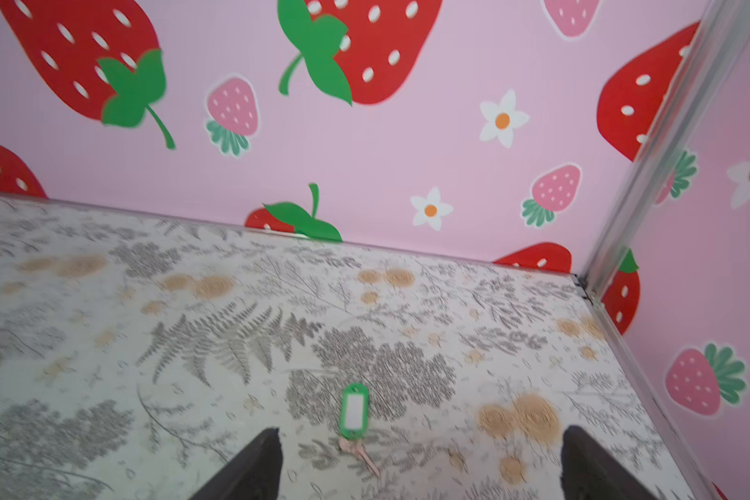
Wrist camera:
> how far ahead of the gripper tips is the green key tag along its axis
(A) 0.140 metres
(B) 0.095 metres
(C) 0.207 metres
A
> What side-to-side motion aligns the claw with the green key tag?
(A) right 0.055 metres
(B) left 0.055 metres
B
